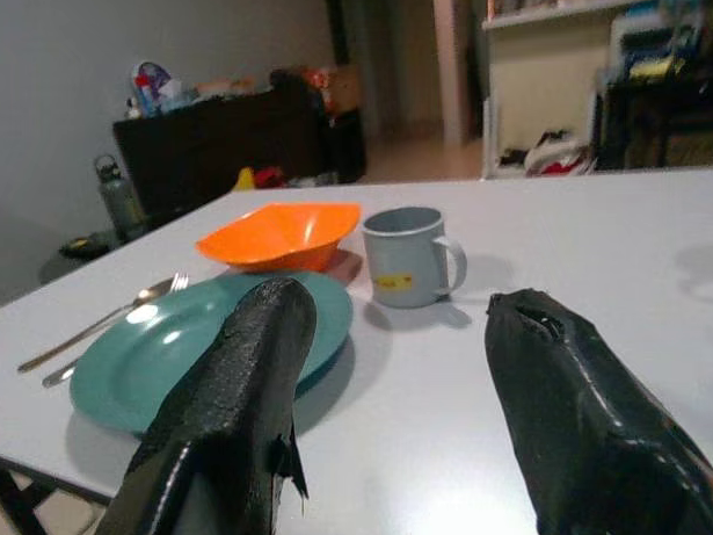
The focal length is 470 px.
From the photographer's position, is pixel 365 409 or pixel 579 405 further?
pixel 365 409

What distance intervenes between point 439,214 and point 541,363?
388mm

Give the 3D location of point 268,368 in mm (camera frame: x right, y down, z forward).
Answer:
(-13, 14, 68)

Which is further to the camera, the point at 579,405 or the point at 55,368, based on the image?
the point at 55,368

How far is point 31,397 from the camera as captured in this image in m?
0.425

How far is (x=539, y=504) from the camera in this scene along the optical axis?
0.072m

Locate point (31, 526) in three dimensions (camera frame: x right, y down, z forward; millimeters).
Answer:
(-427, 341, 628)

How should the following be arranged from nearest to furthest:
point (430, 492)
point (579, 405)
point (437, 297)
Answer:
point (579, 405) < point (430, 492) < point (437, 297)

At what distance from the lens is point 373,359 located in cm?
39.3

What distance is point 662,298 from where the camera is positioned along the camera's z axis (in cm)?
39.9

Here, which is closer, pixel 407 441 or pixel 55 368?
pixel 407 441

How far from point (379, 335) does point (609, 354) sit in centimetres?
35.9

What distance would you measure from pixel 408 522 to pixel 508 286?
0.267m

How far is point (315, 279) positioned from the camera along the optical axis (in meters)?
0.476

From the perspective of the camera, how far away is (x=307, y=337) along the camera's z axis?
3.87 inches

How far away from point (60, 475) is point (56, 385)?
0.128 metres

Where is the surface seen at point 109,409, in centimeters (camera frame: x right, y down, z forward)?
(-18.8, 10.8, 36.2)

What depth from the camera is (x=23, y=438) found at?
376mm

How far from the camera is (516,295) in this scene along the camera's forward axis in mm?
90

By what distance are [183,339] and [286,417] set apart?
0.403 meters

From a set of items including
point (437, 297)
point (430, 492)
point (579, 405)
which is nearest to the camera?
point (579, 405)

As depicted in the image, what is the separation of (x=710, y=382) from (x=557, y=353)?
12.45 inches

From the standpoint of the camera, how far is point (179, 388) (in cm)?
6.5
